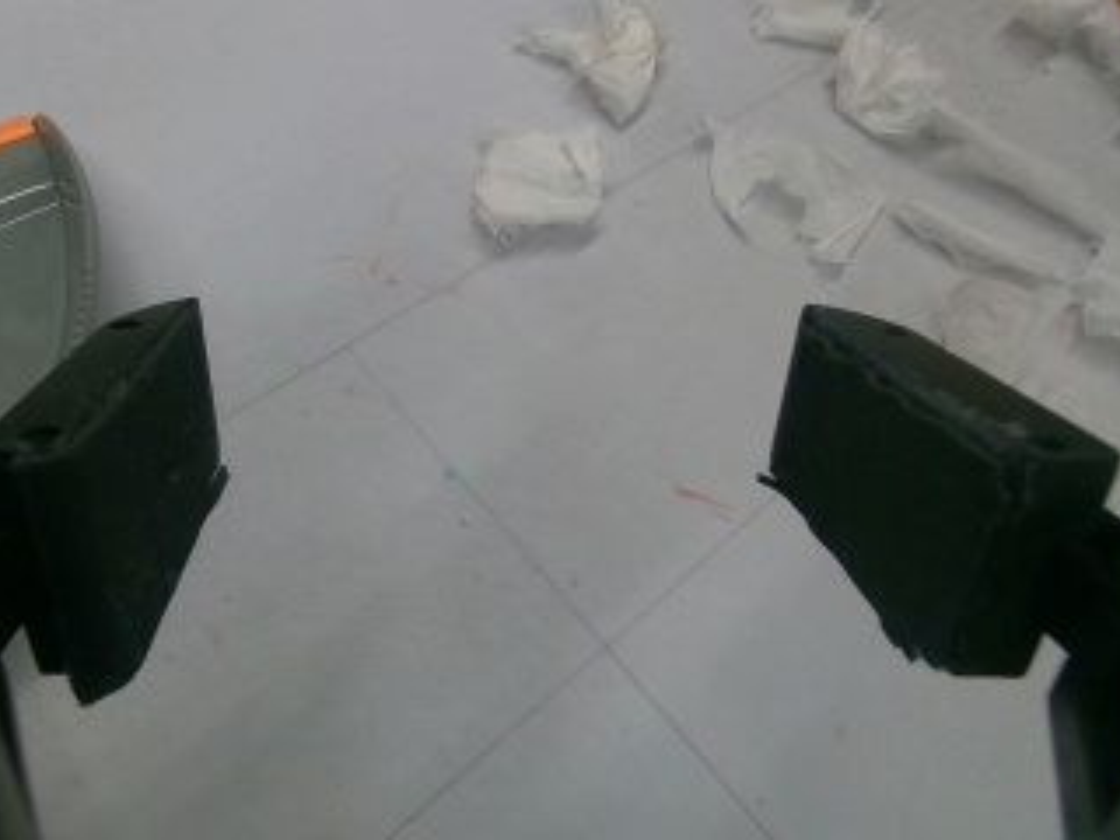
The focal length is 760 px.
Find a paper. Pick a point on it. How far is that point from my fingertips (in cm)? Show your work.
Where the fingertips would meet: at (485, 387), depth ≈ 10.8 cm
Paper: at (547, 169), depth ≈ 22.1 cm
Ahead = object depth - fingertip depth = 22.1 - 10.8 = 11.3 cm
Right of the fingertips ≈ 2.3 cm
Down from the fingertips ≈ -6.9 cm
Distance = √(ahead² + right² + down²) = √(11.3² + 2.3² + (-6.9)²) = 13.4 cm
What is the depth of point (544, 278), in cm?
20.2
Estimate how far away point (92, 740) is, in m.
0.141
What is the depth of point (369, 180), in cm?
21.8
